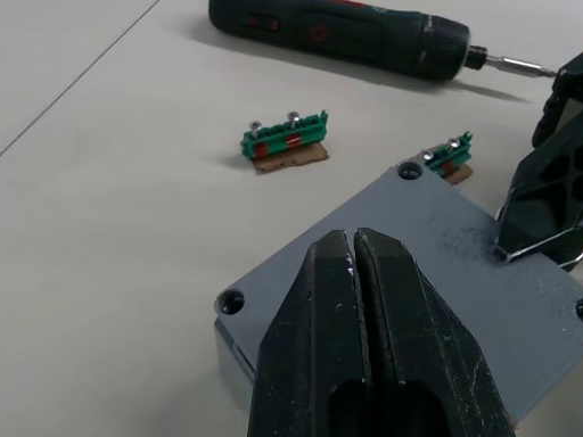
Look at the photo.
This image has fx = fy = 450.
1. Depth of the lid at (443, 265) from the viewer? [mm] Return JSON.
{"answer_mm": 120}
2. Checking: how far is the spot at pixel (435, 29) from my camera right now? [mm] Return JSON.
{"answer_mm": 275}
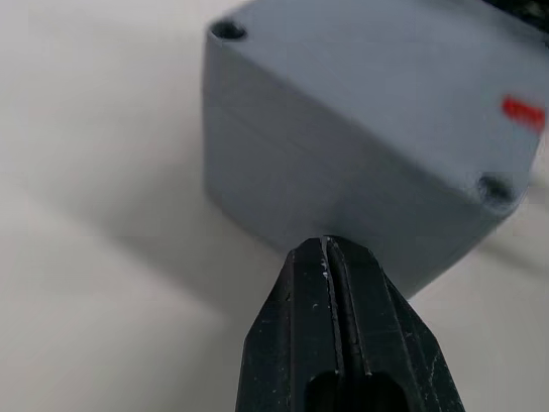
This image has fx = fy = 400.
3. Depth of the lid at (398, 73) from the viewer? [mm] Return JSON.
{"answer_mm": 85}
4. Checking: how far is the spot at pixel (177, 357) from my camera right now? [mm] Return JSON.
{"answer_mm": 98}
